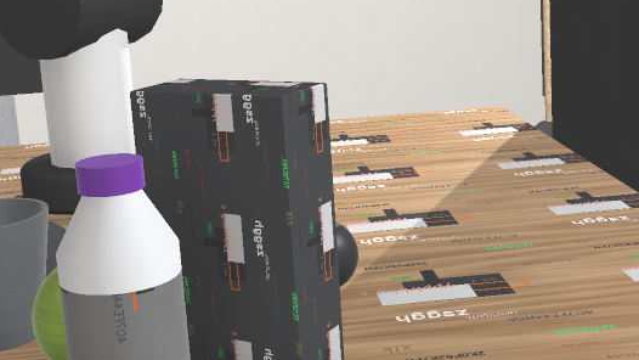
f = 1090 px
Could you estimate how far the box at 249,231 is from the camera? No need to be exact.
522 millimetres
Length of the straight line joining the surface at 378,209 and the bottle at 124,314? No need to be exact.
424 millimetres
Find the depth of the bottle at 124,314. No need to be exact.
481 millimetres
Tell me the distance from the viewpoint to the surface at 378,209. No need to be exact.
883 millimetres
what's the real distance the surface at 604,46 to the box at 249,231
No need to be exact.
694 millimetres
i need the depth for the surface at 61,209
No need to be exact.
927 millimetres
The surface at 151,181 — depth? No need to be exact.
548 millimetres
